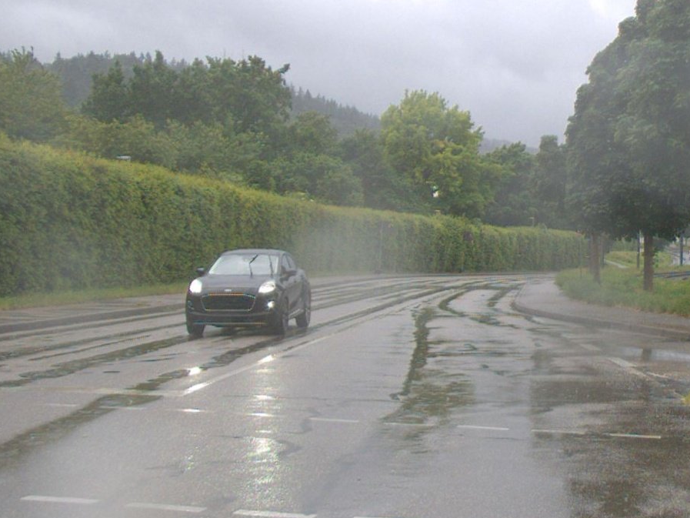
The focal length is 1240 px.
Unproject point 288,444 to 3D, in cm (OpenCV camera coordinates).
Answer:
(-44, 139, 1000)

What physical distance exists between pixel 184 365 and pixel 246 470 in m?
8.16

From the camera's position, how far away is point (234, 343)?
20642 millimetres

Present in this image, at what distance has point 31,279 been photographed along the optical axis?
33.9 m

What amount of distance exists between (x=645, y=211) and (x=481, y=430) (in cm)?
2684

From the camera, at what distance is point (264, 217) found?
195 feet

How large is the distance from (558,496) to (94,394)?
22.0 ft

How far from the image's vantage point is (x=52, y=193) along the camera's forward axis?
34.8 metres

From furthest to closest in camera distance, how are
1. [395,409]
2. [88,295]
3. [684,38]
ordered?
[88,295] → [684,38] → [395,409]

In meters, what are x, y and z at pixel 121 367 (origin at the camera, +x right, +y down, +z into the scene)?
(-2.83, 1.31, 16.44)

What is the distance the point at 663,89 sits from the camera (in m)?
25.7

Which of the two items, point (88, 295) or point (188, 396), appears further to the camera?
point (88, 295)

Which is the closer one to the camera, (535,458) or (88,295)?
(535,458)

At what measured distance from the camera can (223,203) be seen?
52.4 metres

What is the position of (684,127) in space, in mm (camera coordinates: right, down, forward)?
(7223, -2684, 25876)

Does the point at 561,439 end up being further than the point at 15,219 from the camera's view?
No

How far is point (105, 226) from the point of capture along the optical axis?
38802 mm

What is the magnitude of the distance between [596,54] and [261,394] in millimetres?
26993

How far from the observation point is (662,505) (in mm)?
7448

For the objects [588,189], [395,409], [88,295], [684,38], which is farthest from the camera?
[588,189]

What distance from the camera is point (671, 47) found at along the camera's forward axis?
25.8 meters

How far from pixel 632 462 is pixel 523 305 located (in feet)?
89.2

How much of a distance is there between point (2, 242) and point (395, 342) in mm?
14629
